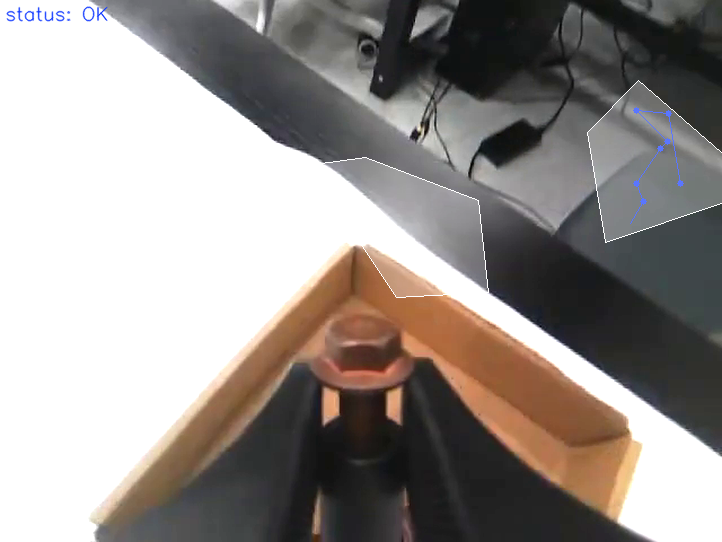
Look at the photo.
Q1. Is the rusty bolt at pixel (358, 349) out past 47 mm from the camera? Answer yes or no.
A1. Yes.

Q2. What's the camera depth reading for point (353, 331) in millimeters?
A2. 112 mm.

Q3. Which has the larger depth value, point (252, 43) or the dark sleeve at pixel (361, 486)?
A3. Point (252, 43).

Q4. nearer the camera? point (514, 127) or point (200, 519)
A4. Point (200, 519).

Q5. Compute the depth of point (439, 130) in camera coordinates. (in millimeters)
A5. 1365 mm.

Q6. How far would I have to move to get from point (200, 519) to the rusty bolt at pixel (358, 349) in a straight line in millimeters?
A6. 49 mm.

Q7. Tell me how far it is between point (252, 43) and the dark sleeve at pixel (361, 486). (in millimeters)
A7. 356 mm.

